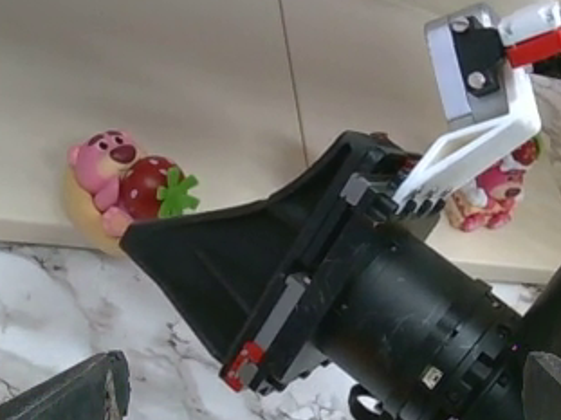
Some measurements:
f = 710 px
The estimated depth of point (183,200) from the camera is 34 cm.
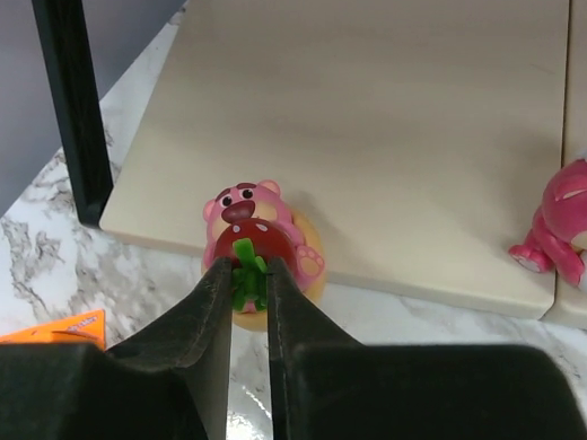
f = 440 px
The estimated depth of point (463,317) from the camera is 21 cm.
